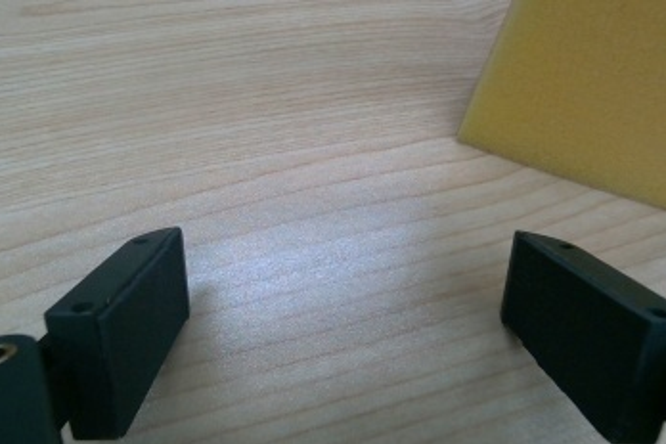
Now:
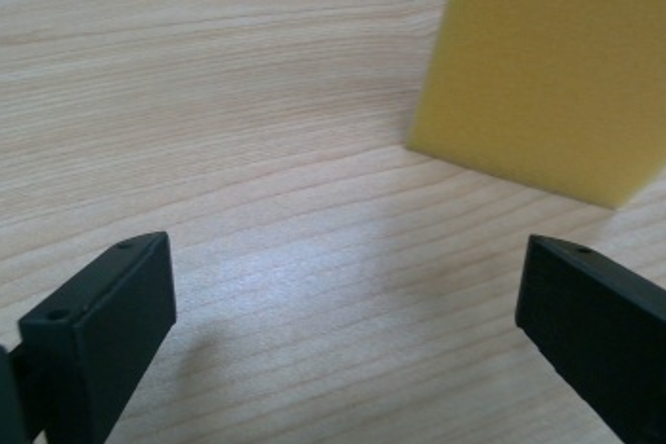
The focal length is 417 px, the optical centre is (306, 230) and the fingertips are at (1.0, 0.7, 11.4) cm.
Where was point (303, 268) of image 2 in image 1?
[344, 268]
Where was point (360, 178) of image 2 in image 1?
[408, 172]
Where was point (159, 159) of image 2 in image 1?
[189, 143]
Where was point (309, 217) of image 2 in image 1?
[351, 212]
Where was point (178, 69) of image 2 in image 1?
[211, 47]
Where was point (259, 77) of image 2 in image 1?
[297, 58]
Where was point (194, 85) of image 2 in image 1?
[227, 64]
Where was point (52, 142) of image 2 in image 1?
[75, 121]
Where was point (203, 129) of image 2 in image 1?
[237, 112]
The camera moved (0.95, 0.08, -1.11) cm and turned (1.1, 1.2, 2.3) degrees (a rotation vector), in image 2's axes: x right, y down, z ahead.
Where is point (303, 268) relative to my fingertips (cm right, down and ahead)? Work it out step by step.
Same point in image 1: (344, 268)
Lens distortion: small
With the camera's turn undone = (344, 268) rotated by (-1.1, -1.2, -2.3) degrees = (337, 275)
Shift in x = 337 - 303 = 34 px
Pixels from centre = 337 - 306 = 31 px
Depth = (focal length * move right - pixels from centre * move ahead) / shift = (417 * 0.95 - 31 * (-1.11)) / 34 = (396.15 - (-34.41)) / 34 = 430.56 / 34 = 12.7 cm
Right of the camera = (x - centre x) * depth / focal length = (303 - 306) * 12.7 / 417 = -0.1 cm
Down from the camera = (y - centre y) * depth / focal length = (268 - 230) * 12.7 / 417 = 1.2 cm
Offset = (right, down, depth) - fingertips = (-0.1, 1.2, 12.7) - (1.0, 0.7, 11.4) = (-1.1, 0.5, 1.3) cm
Would the fingertips close on that exact spot? maybe
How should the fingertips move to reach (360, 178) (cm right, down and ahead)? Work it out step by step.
Same point in image 1: (408, 172)
Lens distortion: small
With the camera's turn undone = (408, 172) rotated by (-1.1, -1.2, -2.3) degrees = (396, 177)
Shift in x = 396 - 360 = 36 px
Pixels from centre = 396 - 306 = 90 px
Depth = (focal length * move right - pixels from centre * move ahead) / shift = (417 * 0.95 - 90 * (-1.11)) / 36 = (396.15 - (-99.9)) / 36 = 496.05 / 36 = 13.8 cm
Right of the camera = (x - centre x) * depth / focal length = (360 - 306) * 13.8 / 417 = 1.8 cm
Down from the camera = (y - centre y) * depth / focal length = (178 - 230) * 13.8 / 417 = -1.7 cm
Offset = (right, down, depth) - fingertips = (1.8, -1.7, 13.8) - (1.0, 0.7, 11.4) = (0.8, -2.4, 2.4) cm
Would the fingertips close on that exact spot? no
